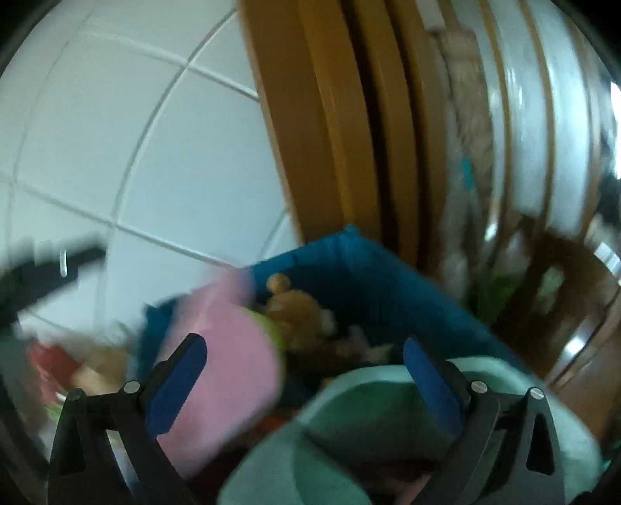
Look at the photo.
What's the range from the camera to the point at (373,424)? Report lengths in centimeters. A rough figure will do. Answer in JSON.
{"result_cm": 13}
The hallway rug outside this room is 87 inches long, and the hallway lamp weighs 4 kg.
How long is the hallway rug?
The hallway rug is 87 inches long.
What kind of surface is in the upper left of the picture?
White tiled floor
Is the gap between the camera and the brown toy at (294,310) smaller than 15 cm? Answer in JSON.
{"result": false}
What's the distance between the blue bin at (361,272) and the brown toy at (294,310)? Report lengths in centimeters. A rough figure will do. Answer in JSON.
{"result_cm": 13}
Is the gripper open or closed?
Open
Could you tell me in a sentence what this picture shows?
A two-fingered black gripper with blue pads hovers over a blue fabric bin of soft items and toys on a tiled floor, with wooden furniture nearby.
